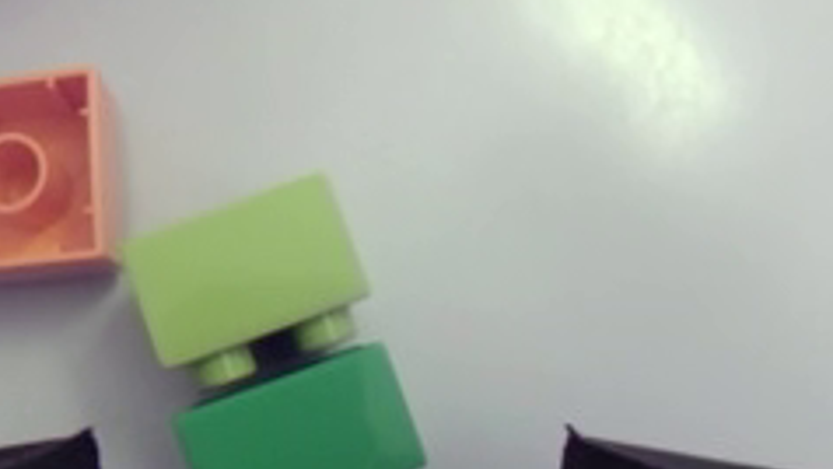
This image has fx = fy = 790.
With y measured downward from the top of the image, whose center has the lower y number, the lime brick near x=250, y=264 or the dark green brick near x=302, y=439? the lime brick
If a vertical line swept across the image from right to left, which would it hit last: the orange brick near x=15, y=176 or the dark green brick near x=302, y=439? the orange brick
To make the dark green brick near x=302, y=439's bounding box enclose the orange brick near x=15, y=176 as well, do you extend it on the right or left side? left
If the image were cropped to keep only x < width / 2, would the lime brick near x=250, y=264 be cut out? no
